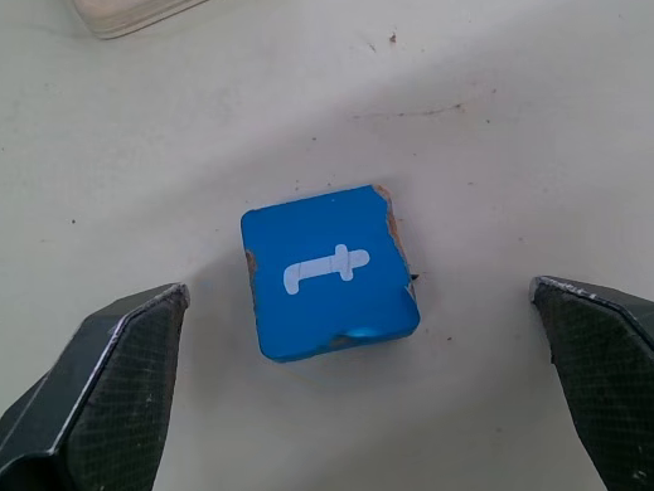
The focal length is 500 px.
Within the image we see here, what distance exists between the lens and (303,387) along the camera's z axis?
9.7 cm

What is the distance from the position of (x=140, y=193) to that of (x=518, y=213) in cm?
8.6

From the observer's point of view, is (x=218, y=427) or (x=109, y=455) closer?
(x=109, y=455)

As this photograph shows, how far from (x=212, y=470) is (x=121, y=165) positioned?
72 millimetres

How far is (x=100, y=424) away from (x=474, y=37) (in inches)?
4.67

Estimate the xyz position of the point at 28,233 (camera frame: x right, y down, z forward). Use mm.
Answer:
(-69, -3, 114)

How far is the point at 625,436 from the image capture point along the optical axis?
70 mm

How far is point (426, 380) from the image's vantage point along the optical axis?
98 millimetres

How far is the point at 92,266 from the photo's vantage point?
0.362ft

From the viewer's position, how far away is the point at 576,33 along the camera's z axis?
4.93 inches

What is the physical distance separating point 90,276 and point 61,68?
5.7 centimetres

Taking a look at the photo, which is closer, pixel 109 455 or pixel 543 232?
pixel 109 455

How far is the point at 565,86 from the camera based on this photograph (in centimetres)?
12.1

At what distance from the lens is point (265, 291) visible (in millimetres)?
94

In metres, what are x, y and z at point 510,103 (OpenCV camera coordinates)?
(0.044, -0.034, 0.120)

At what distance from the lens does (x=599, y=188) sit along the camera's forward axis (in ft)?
0.367

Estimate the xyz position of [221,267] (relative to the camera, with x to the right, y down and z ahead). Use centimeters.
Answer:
(-2.3, 0.5, 10.8)

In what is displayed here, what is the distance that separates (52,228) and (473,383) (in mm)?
99

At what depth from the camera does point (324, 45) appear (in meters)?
0.126

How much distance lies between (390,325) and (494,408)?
0.027 meters

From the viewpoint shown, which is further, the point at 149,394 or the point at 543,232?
the point at 543,232
